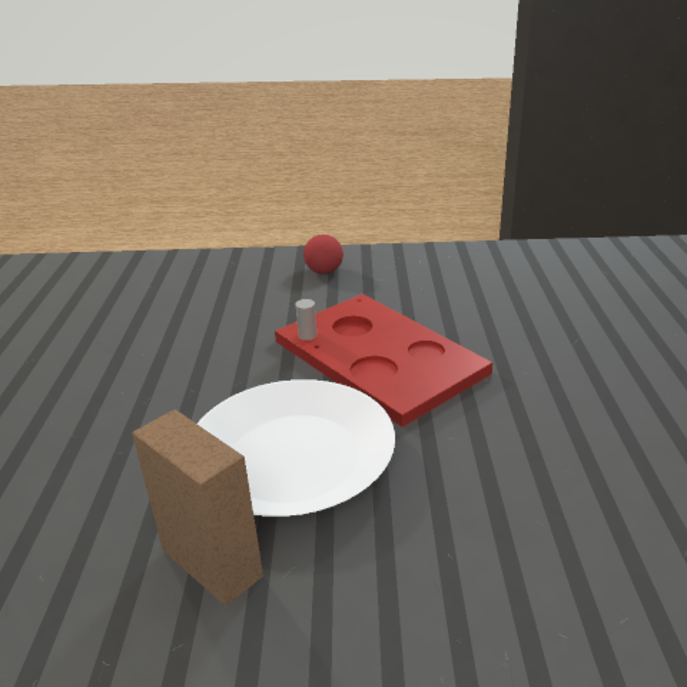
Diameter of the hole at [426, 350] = 3.2 centimetres
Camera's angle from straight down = 58°
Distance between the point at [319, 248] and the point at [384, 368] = 19.9 centimetres
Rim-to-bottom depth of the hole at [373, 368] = 0.4 centimetres
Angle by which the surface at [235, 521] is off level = 90°
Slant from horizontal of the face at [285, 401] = 32°
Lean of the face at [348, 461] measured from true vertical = 89°
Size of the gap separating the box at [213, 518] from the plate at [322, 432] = 0.8 centimetres
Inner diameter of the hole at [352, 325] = 3.7 centimetres
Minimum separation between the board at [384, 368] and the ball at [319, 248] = 6.5 centimetres
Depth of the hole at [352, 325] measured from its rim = 0.7 centimetres
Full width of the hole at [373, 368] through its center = 4.0 centimetres
